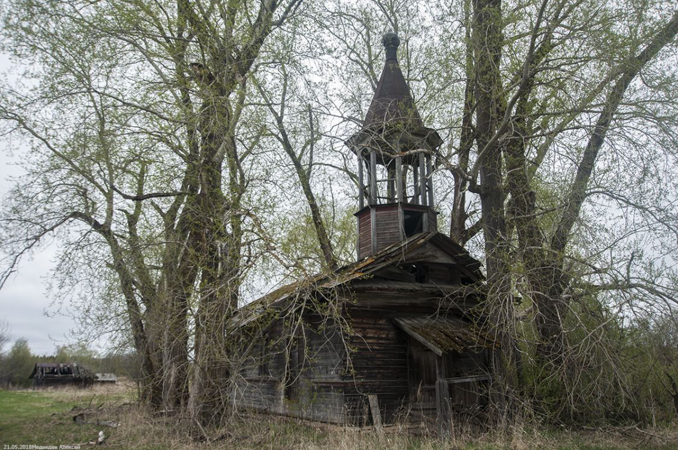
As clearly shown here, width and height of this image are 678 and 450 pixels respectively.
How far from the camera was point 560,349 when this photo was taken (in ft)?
34.3

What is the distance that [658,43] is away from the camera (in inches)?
390

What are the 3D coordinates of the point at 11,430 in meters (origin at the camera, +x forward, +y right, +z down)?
(12.71, -8.75, 5.50)

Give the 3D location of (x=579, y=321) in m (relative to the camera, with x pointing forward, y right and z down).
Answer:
(8.09, 4.10, 1.64)

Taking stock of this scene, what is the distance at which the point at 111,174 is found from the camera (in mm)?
11234

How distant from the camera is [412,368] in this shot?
39.2 feet

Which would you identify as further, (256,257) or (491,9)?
(491,9)

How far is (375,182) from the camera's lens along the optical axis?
46.7 feet

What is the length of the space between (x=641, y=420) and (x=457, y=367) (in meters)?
4.23

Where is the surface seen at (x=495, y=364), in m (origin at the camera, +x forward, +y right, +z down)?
(10.76, 3.55, 3.15)

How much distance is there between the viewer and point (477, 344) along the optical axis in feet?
36.1

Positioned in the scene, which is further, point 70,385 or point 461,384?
point 70,385

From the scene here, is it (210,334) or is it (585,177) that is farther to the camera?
(585,177)

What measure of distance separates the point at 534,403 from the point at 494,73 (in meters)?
7.79

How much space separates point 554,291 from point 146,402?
11.3 m

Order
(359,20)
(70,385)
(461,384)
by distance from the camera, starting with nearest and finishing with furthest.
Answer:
1. (461,384)
2. (359,20)
3. (70,385)

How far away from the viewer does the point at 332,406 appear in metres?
11.4

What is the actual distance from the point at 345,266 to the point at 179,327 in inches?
173

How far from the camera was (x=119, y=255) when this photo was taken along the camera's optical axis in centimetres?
1179

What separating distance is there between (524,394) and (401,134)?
704cm

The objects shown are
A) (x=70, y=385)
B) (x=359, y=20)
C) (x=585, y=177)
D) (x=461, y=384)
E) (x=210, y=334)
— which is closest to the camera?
(x=210, y=334)

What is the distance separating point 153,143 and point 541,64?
8392mm

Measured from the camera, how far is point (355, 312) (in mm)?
11711
